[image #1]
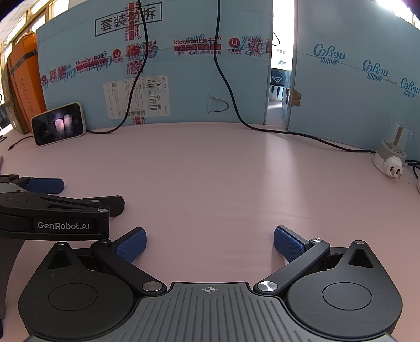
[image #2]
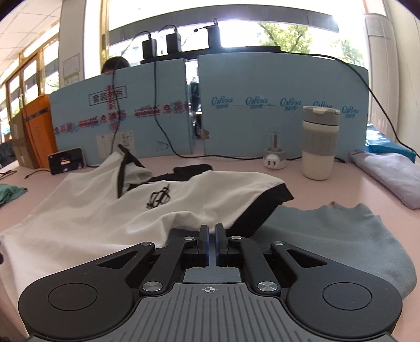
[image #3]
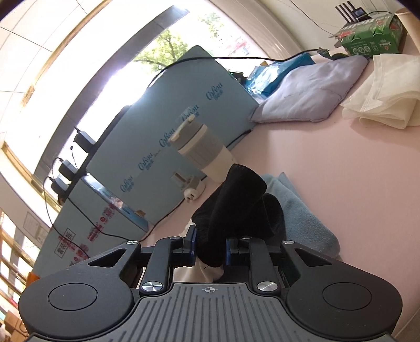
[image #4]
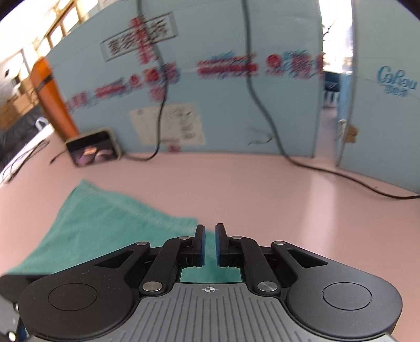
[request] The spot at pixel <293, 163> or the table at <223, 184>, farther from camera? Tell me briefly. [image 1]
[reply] Looks like the spot at pixel <293, 163>.
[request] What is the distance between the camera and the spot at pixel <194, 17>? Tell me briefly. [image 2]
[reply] 258.0 cm or so.
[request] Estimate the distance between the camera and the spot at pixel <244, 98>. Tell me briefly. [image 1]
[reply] Close to 30.1 cm.
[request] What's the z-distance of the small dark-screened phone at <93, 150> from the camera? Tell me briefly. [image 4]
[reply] Maybe 36.1 cm.
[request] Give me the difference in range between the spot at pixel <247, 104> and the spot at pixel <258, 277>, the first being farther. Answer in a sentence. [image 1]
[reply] I'd say 18.3 cm.
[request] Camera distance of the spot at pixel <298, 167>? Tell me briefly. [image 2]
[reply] Depth: 43.6 cm.
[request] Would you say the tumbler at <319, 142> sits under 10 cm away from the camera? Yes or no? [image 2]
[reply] no
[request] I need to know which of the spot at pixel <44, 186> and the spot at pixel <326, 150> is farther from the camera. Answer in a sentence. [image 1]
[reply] The spot at pixel <326, 150> is the more distant one.
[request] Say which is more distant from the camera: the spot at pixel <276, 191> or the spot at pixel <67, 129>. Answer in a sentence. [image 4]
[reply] I'd go with the spot at pixel <67, 129>.
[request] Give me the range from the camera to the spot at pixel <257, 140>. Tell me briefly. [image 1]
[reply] Roughly 28.4 cm.
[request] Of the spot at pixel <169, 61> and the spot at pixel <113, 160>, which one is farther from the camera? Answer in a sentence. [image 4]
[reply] It would be the spot at pixel <113, 160>.
